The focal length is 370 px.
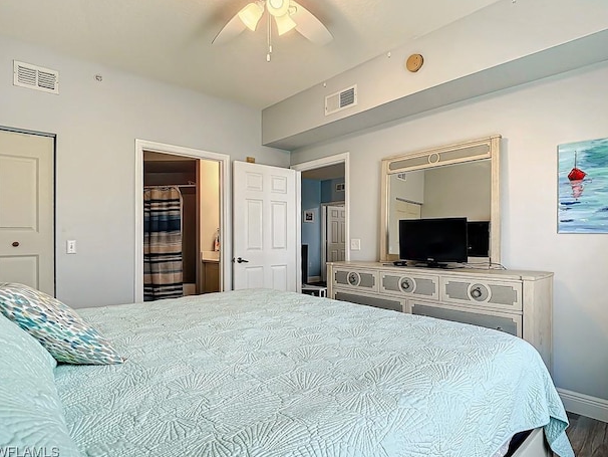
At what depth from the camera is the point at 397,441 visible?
32.7 inches

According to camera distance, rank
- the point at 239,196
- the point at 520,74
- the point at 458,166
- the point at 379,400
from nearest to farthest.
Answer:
the point at 379,400 → the point at 520,74 → the point at 458,166 → the point at 239,196

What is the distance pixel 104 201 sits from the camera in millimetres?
3272

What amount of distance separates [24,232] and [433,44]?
3.48 metres

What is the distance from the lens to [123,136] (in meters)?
3.40

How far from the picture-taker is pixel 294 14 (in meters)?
2.26

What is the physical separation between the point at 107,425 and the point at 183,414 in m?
0.15

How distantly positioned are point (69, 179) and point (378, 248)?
2.87m

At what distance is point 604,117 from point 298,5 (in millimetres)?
2078

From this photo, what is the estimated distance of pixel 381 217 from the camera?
3667 mm

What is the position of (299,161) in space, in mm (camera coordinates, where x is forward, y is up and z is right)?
(4669, 854, -57)

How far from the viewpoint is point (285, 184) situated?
448 centimetres

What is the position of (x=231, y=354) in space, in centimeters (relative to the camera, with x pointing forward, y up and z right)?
(126, -43, -25)

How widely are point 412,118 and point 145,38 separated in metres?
2.34

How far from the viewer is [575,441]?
2115 millimetres

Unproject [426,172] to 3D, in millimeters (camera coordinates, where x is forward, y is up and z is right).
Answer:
(3302, 504, 1101)

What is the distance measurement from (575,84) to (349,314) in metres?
2.23

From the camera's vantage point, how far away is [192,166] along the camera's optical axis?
606cm

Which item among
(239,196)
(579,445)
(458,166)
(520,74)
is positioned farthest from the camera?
(239,196)

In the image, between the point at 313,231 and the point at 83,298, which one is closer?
the point at 83,298

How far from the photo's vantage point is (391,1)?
7.79 feet

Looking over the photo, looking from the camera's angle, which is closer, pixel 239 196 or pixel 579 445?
pixel 579 445

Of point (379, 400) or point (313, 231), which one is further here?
point (313, 231)
